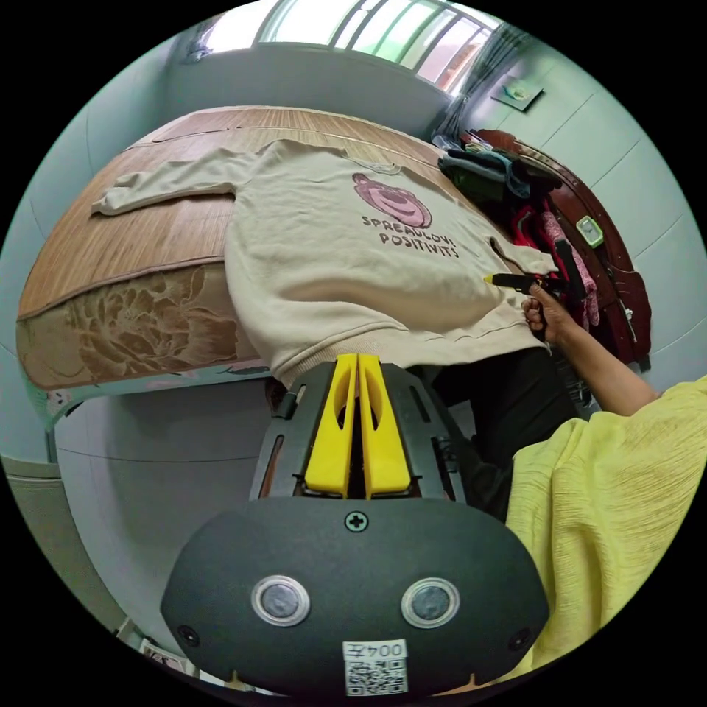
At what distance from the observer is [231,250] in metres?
0.22

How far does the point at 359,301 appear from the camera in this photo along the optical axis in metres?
0.29

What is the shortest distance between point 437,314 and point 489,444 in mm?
276

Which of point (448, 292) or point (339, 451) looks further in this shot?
point (448, 292)

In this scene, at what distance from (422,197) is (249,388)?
2.868ft

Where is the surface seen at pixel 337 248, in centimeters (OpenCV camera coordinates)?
(-2.7, -17.1, 29.2)

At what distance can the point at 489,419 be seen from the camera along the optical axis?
0.36 meters

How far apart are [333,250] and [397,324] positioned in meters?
0.15

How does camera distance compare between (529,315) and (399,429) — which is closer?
(399,429)

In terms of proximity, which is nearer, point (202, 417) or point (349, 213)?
point (349, 213)

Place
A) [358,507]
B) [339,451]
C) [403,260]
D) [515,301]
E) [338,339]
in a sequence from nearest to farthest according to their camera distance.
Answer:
[358,507] → [339,451] → [338,339] → [403,260] → [515,301]

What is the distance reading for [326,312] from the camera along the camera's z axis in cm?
21.4

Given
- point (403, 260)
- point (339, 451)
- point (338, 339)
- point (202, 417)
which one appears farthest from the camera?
point (202, 417)

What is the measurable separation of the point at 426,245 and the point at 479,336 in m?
0.22

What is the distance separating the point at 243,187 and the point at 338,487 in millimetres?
469

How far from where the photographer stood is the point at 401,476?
0.06m

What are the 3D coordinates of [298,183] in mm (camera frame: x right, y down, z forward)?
(-118, -366, 329)

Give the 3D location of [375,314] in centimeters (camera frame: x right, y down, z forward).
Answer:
(2.4, -5.4, 23.8)

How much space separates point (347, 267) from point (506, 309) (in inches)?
14.97

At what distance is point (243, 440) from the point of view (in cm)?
64.9

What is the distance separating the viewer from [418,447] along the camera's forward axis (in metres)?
0.07

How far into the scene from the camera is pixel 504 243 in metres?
0.62

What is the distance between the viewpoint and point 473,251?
1.510 ft
